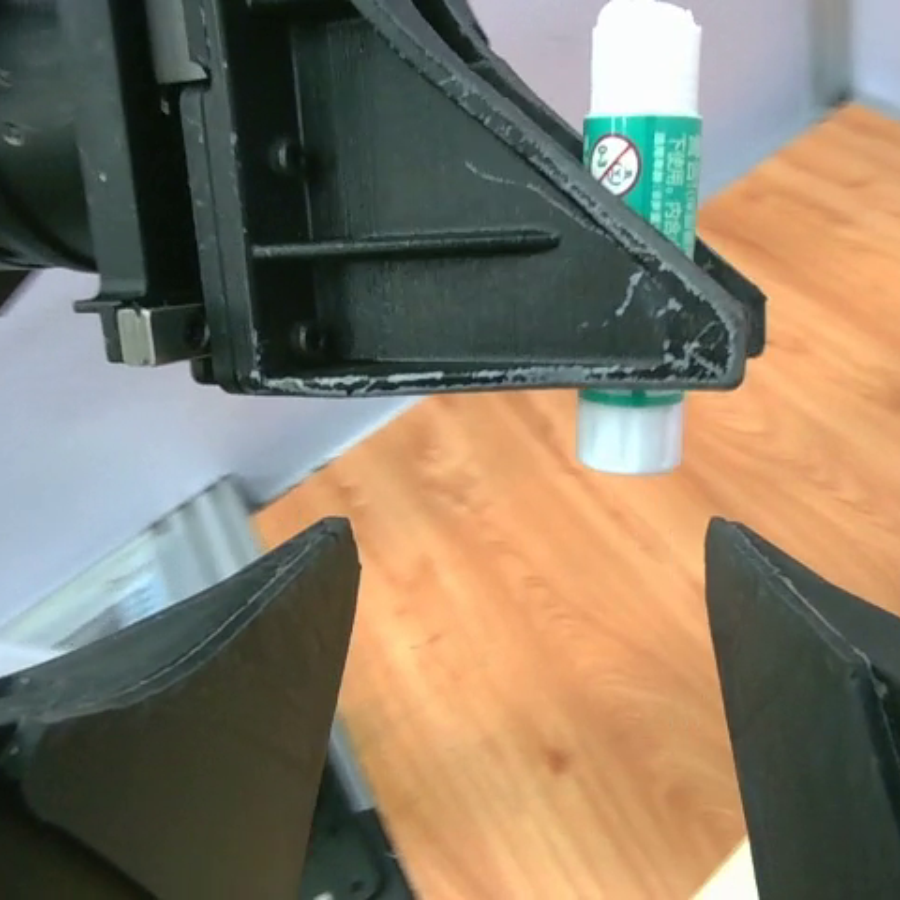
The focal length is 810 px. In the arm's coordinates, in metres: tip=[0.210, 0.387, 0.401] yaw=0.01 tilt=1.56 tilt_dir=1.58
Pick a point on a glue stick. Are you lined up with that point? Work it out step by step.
Glue stick: at (645, 126)
Where the gripper would land if lowered vertically: below the image
Gap right in the image ~ 0.041 m
Gap up in the image ~ 0.041 m
Image right, in the arm's axes = (cos(yaw), sin(yaw)) = (cos(0.01), sin(0.01)) = (1.000, 0.010)
Image up, in the arm's axes = (-sin(yaw), cos(yaw)) = (-0.010, 1.000)
Move = gap right * image right + gap up * image up = 0.041 * (1.000, 0.010) + 0.041 * (-0.010, 1.000) = (0.041, 0.041) m
Target = tip + move = (0.210, 0.387) + (0.041, 0.041) = (0.251, 0.428) m
Distance to move = sqrt(0.041**2 + 0.041**2) = 0.058 m
Lined up (within 0.02 m)? 0.058 >= 0.02, so no
